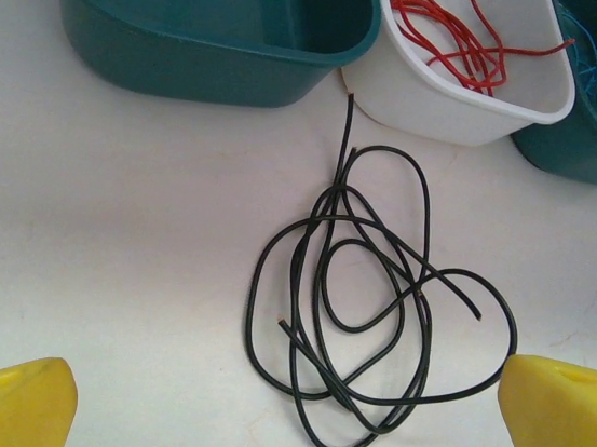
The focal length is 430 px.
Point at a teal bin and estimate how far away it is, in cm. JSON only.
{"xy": [280, 27], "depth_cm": 27.3}
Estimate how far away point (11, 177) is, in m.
0.185
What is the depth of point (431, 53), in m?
0.335
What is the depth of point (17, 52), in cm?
20.3
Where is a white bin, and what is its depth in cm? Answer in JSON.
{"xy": [409, 96], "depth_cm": 24.9}
